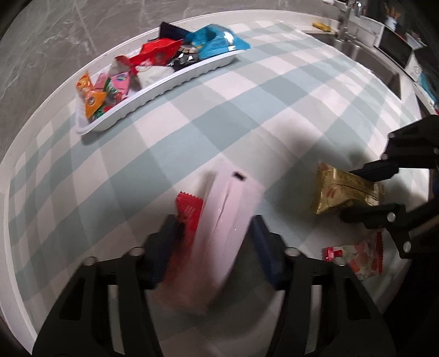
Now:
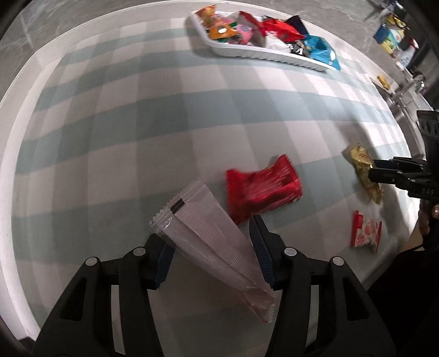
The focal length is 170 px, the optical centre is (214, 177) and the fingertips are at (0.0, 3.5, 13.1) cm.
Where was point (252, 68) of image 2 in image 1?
[133, 127]
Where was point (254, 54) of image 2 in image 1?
[131, 106]
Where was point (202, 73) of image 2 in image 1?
[88, 170]
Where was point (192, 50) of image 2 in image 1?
[81, 140]
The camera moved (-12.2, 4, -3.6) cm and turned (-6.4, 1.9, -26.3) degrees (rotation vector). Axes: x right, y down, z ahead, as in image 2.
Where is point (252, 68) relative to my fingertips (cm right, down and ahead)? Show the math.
Same point in image 1: (133, 127)
Lens distortion: too large to triangulate
Estimated depth ≈ 21.2 cm
Right of the camera ≈ 5.7 cm
Down from the camera ≈ -16.2 cm
Offset = (right, down, depth) − fingertips = (5.7, -16.2, 21.2) − (0.0, 3.5, 13.1) = (5.7, -19.7, 8.1) cm
Between the fingers? no
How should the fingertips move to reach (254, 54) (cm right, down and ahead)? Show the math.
Same point in image 1: (131, 106)
Lens distortion: too large to triangulate
Estimated depth ≈ 21.0 cm
Right of the camera ≈ 6.3 cm
Down from the camera ≈ -19.2 cm
Offset = (right, down, depth) − fingertips = (6.3, -19.2, 21.0) − (0.0, 3.5, 13.1) = (6.3, -22.7, 7.9) cm
Between the fingers? no
